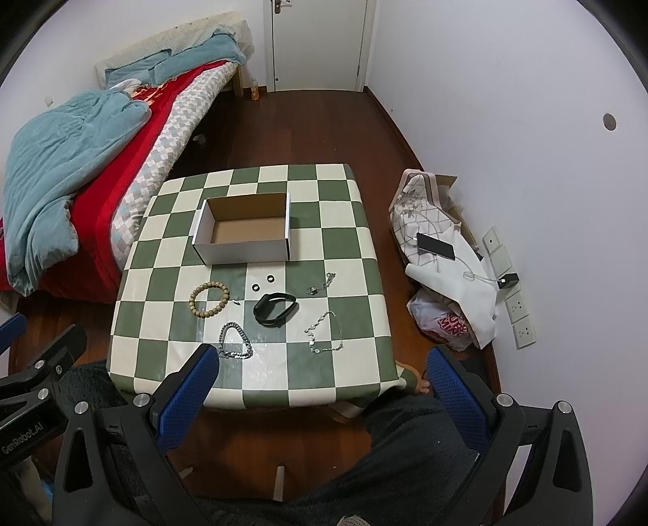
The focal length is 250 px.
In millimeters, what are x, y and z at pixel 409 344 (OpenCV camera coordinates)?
(311, 252, 837)

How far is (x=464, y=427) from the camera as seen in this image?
6.7 centimetres

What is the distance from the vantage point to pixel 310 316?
424 mm

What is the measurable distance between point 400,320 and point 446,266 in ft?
0.864

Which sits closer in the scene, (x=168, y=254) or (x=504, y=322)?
(x=168, y=254)

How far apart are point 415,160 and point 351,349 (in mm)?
1291

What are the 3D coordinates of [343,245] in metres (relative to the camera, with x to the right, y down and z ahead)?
(0.041, -0.058, 0.498)

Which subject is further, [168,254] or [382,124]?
[382,124]

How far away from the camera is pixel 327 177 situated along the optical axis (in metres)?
0.600

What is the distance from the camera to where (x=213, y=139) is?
1408 mm

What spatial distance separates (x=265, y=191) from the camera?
22.16 inches

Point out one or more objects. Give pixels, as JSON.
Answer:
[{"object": "black band", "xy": [276, 308]}]

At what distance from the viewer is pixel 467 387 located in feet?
0.239

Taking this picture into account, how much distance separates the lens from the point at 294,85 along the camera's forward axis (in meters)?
1.831

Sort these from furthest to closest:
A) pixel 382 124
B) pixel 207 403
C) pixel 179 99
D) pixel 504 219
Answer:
pixel 382 124 > pixel 179 99 > pixel 504 219 > pixel 207 403

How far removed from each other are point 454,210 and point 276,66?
6.525 feet

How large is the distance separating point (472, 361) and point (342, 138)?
4.754 ft

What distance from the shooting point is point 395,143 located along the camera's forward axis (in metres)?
1.469
